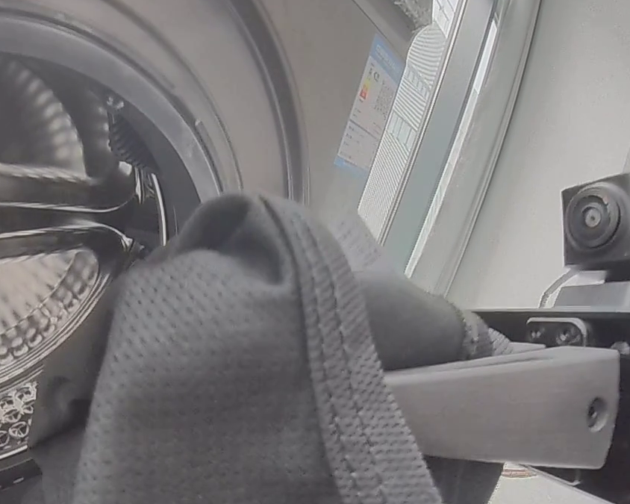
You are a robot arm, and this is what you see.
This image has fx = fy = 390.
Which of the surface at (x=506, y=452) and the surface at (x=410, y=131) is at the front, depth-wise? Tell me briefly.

The surface at (x=506, y=452), it seems.

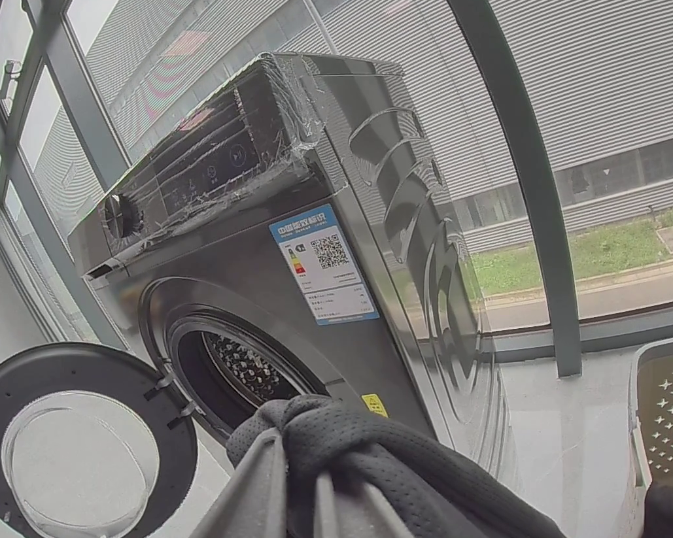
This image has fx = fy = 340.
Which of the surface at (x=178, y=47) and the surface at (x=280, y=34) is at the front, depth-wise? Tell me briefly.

The surface at (x=280, y=34), it seems.

